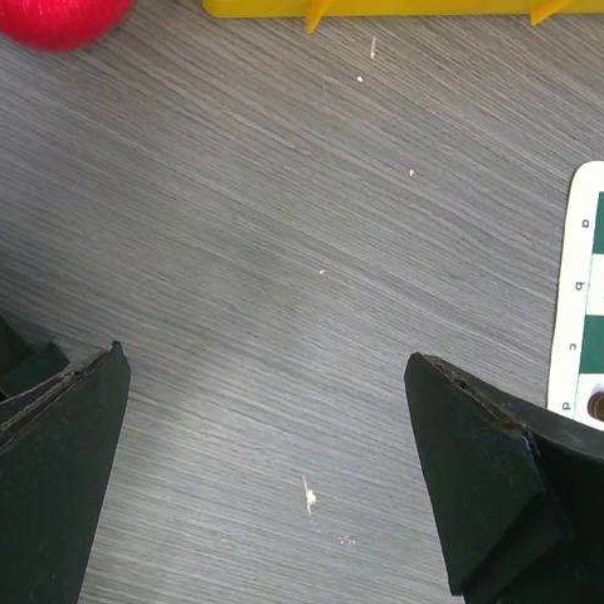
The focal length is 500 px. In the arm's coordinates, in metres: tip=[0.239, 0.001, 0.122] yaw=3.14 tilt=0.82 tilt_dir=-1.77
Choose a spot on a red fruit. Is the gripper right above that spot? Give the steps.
Red fruit: pixel (47, 18)
Where the gripper would land: (228, 324)
Offset right in the image ≈ -0.071 m
Offset up in the image ≈ 0.121 m
Image right, in the arm's axes = (cos(yaw), sin(yaw)) = (cos(3.14), sin(3.14)) = (-1.000, 0.002)
Image up, in the arm's axes = (-sin(yaw), cos(yaw)) = (-0.002, -1.000)
Move = offset right × image right + offset up × image up = -0.071 × (-1.000, 0.002) + 0.121 × (-0.002, -1.000) = (0.071, -0.121) m
Target = tip + move = (0.239, 0.001) + (0.071, -0.121) = (0.310, -0.120) m
Length of the move = √(0.071² + (-0.121)²) = 0.140 m
Lined up (within 0.02 m)? 0.140 ≥ 0.02, so no
